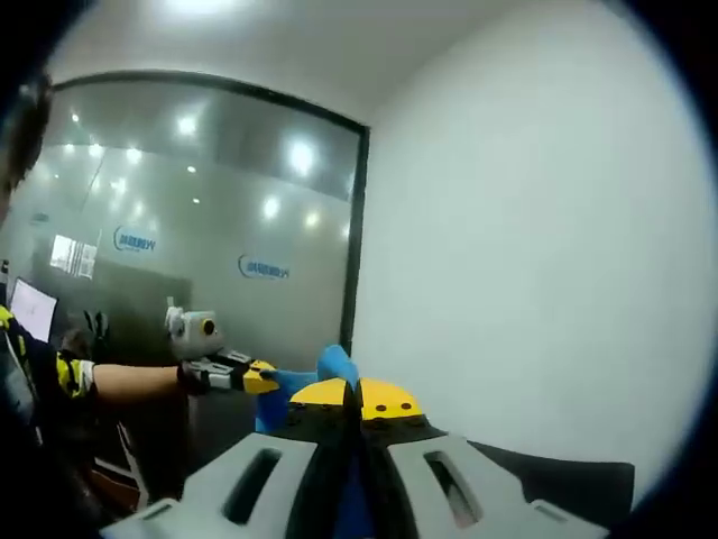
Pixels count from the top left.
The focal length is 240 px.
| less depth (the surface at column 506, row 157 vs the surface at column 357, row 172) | the surface at column 506, row 157 |
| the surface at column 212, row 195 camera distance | 905 mm |
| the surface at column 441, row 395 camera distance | 647 mm |
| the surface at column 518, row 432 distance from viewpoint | 393 mm |
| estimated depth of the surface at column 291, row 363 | 1017 mm |
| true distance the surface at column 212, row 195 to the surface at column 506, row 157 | 1175 mm |
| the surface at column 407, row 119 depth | 1053 mm |
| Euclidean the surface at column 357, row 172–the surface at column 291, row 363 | 1104 mm |
